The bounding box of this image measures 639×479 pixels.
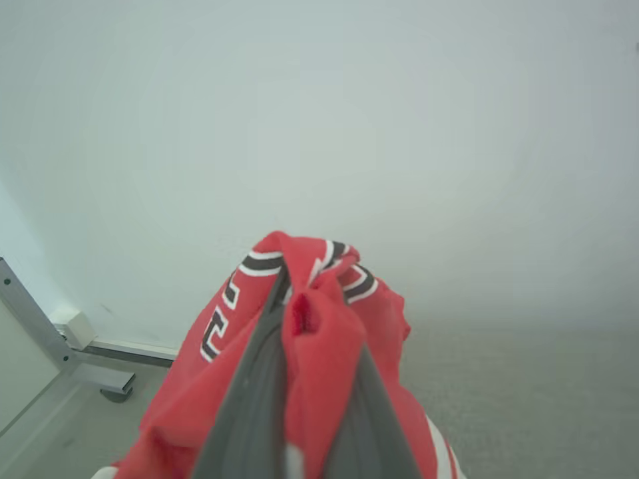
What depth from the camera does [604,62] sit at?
0.327 metres

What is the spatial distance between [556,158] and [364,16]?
26.7 cm

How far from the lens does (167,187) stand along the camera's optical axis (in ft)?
1.622

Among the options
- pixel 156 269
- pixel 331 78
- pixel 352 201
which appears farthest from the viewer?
pixel 156 269

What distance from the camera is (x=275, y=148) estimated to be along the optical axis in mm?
436

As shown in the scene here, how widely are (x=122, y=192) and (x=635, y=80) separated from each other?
0.680 meters

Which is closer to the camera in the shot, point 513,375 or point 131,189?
point 513,375

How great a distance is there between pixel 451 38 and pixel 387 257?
272mm

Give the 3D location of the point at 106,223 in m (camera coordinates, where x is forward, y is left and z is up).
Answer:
(0.549, 0.384, 0.029)

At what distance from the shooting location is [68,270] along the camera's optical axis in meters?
0.624

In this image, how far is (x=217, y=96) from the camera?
1.377ft

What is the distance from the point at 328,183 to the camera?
0.444 metres

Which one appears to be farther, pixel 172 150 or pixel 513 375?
pixel 172 150

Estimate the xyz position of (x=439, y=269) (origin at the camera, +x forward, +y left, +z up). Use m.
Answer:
(0.462, -0.170, -0.043)

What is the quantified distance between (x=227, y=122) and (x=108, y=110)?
193 mm

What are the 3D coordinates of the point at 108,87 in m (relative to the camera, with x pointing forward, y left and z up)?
(0.440, 0.302, 0.219)

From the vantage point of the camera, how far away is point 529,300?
452mm

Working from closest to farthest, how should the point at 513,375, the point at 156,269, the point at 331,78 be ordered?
the point at 513,375
the point at 331,78
the point at 156,269

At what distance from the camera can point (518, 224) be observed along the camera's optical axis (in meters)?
0.414

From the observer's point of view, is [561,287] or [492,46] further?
[561,287]

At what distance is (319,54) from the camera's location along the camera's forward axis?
0.376m

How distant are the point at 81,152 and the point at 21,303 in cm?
35.1

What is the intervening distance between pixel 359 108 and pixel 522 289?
32.8cm
